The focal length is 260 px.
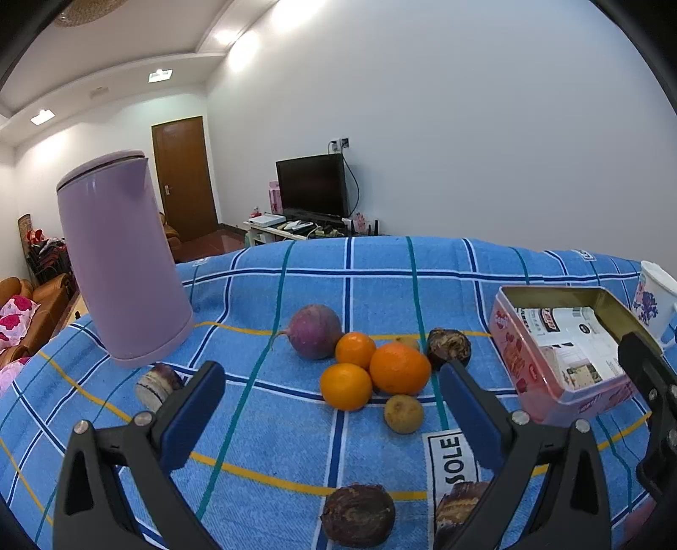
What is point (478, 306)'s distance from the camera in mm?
269

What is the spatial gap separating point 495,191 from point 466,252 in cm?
106.8

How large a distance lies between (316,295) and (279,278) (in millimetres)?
53

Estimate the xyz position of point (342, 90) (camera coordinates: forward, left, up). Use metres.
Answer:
(1.414, -0.078, 1.390)

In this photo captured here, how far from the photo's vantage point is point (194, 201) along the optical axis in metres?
3.717

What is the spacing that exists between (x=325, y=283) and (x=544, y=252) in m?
0.333

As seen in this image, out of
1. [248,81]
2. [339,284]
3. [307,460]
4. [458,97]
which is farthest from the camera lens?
[248,81]

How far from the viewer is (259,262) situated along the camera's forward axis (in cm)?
33.3

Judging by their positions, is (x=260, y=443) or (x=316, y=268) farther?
(x=316, y=268)

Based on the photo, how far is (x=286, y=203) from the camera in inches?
85.03

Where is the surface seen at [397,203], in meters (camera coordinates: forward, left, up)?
(1.516, -0.410, 0.538)

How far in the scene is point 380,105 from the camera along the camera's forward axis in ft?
4.215

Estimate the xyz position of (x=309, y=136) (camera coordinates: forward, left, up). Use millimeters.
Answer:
(1836, 177, 1248)

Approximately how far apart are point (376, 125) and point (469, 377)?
169.0cm

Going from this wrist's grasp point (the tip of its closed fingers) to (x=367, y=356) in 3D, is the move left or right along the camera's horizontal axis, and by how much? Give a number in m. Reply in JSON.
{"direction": "right", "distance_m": 0.029}

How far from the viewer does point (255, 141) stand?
2.448 m

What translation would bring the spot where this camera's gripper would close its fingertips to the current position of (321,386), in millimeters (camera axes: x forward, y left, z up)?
(56, 7, -38)

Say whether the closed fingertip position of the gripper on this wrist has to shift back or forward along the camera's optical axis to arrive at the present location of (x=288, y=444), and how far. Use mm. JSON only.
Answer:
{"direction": "forward", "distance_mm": 27}

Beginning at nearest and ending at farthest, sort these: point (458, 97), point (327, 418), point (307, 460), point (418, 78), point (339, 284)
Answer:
point (307, 460)
point (327, 418)
point (339, 284)
point (458, 97)
point (418, 78)

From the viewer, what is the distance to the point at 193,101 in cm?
302.0

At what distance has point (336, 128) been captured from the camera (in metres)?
1.611

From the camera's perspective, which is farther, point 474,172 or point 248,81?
point 248,81

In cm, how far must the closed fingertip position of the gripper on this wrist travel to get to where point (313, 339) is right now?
8.9

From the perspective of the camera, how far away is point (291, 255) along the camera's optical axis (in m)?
0.333

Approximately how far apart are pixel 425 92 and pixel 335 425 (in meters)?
1.558

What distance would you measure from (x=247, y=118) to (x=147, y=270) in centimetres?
302.9

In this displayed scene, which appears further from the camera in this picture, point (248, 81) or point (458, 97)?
point (248, 81)
